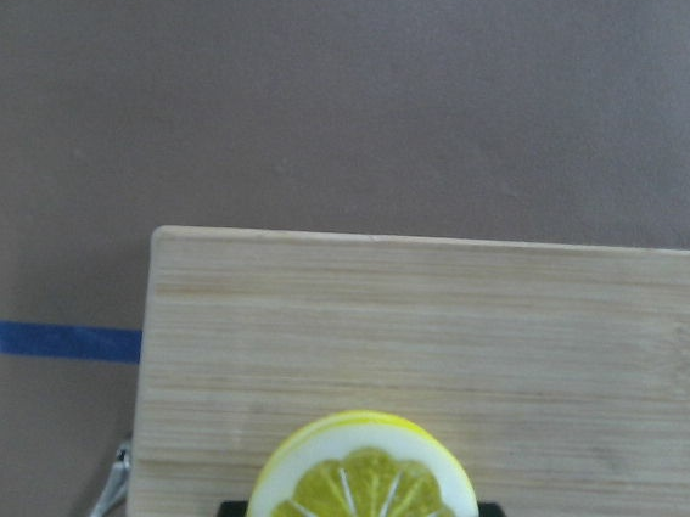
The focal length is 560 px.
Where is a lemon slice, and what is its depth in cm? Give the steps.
Pixel: (357, 462)
Edge pixels: (267, 463), (459, 463)
Size in pixels = 459 - 267 = 192 px
Physical size: about 4.5 cm
Depth = focal length * physical size / size in pixels = 560 * 4.5 / 192 = 13.1 cm
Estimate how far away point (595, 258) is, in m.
0.16
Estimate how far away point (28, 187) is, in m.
0.18
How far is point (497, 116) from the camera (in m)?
0.19
